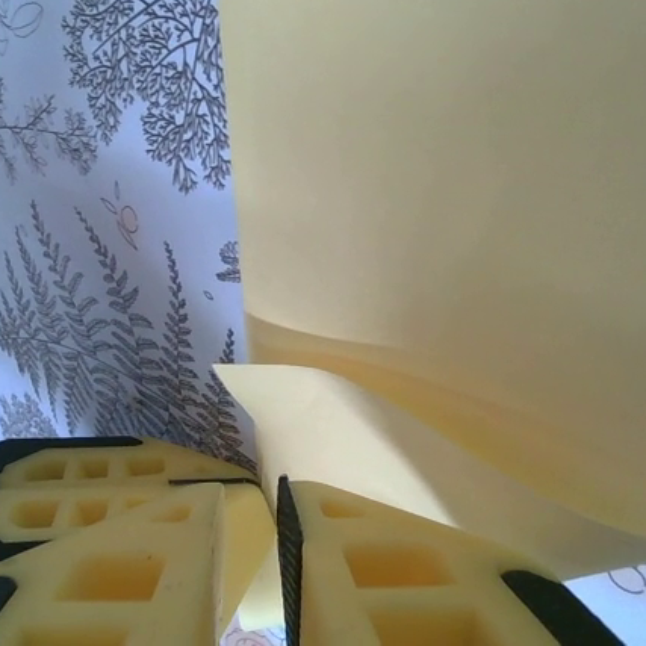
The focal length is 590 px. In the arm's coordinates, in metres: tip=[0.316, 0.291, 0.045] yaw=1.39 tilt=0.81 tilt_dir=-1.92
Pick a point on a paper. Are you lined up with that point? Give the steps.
Paper: pixel (477, 108)
Going straight down, the gripper lands at: (366, 432)
Offset right in the image ≈ 0.015 m
Offset up in the image ≈ 0.060 m
Image right, in the arm's axes = (cos(yaw), sin(yaw)) = (cos(1.39), sin(1.39)) = (0.180, 0.984)
Image up, in the arm's axes = (-sin(yaw), cos(yaw)) = (-0.984, 0.180)
Move = offset right × image right + offset up × image up = 0.015 × (0.180, 0.984) + 0.060 × (-0.984, 0.180) = (-0.056, 0.026) m
Target = tip + move = (0.316, 0.291) + (-0.056, 0.026) = (0.260, 0.317) m
Distance to move = √((-0.056)² + 0.026²) = 0.062 m
Lined up (within 0.02 m)? 0.062 ≥ 0.02, so no
